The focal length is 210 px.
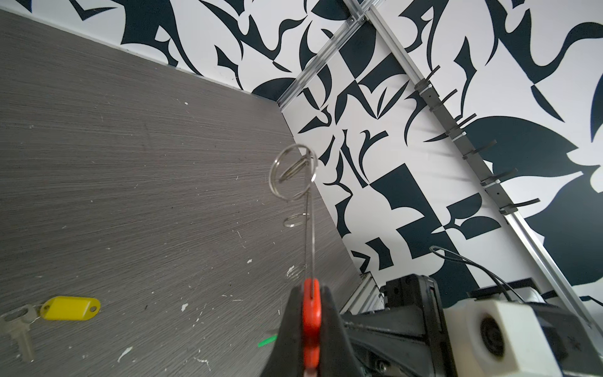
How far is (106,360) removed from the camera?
0.247 m

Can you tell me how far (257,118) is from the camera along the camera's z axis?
0.720m

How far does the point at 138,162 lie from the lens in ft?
1.231

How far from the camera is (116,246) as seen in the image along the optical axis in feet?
0.989

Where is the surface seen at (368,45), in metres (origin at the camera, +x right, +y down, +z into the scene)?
(0.202, -0.433, 0.723)

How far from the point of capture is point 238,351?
34.8 centimetres

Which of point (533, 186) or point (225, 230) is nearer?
point (225, 230)

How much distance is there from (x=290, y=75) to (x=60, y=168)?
70.7 centimetres

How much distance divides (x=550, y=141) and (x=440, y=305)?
0.591m

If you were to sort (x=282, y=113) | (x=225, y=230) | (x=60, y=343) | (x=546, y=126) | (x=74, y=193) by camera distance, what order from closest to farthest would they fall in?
1. (x=60, y=343)
2. (x=74, y=193)
3. (x=225, y=230)
4. (x=546, y=126)
5. (x=282, y=113)

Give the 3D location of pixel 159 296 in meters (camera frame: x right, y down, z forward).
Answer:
(-0.221, 0.160, 0.309)

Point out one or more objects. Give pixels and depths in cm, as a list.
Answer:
- yellow-tagged key (70, 308): 24.3 cm
- red sleeve (311, 313): 7.7 cm

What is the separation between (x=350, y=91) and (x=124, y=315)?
782mm

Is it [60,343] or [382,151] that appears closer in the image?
[60,343]

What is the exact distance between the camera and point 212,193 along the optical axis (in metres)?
0.454

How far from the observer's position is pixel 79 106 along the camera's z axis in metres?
0.351

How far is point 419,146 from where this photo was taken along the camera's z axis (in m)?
0.653

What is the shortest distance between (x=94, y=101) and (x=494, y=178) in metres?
0.876
